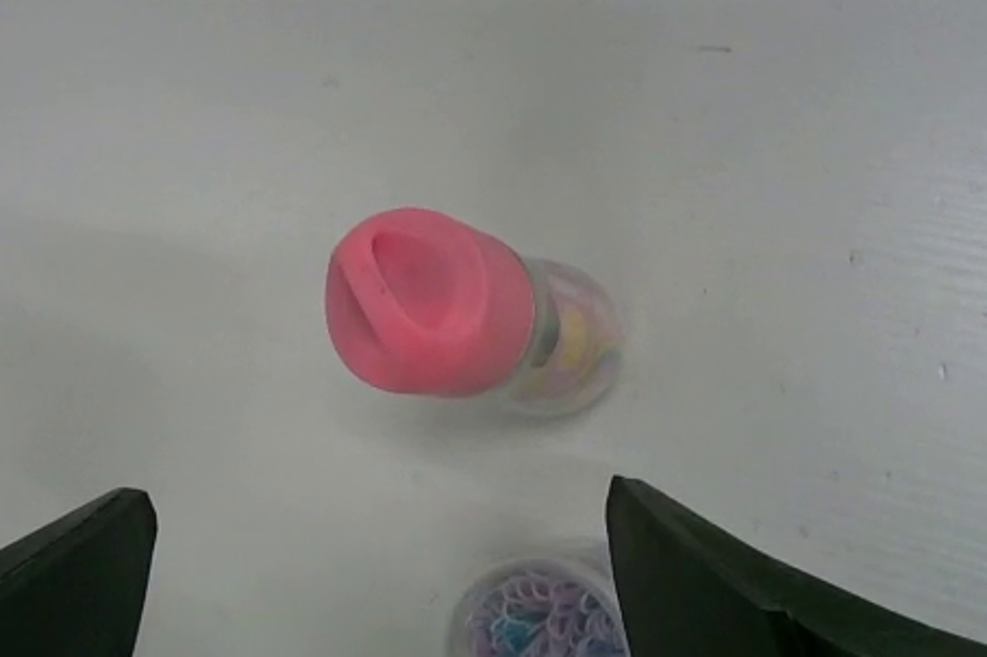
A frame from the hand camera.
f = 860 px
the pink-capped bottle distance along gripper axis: 2.0 inches
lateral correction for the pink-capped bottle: right
